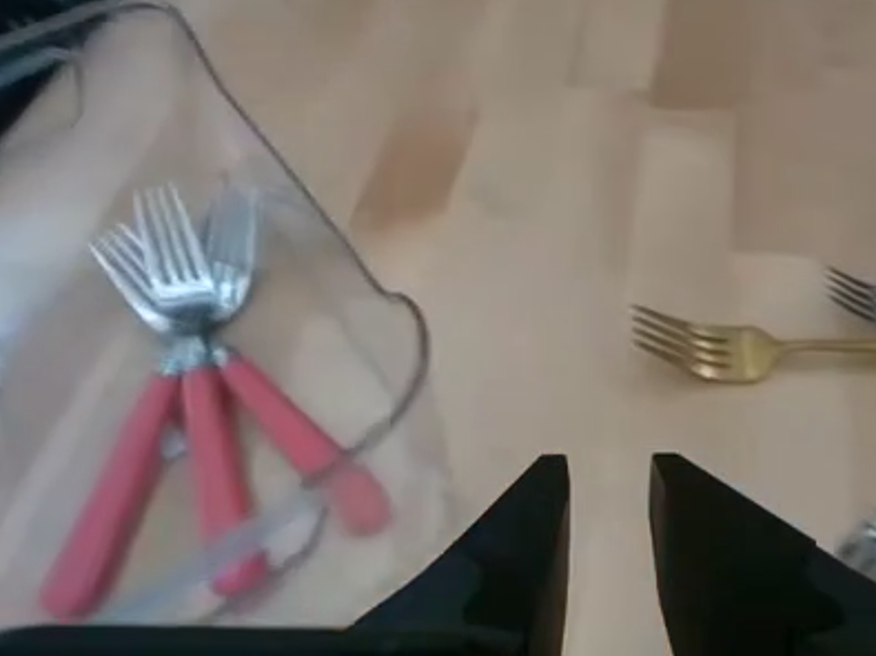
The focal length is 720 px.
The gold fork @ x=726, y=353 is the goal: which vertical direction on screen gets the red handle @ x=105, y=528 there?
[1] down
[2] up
2
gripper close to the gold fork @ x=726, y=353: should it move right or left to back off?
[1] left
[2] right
1
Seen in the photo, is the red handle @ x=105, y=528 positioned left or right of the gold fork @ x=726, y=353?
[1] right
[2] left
2
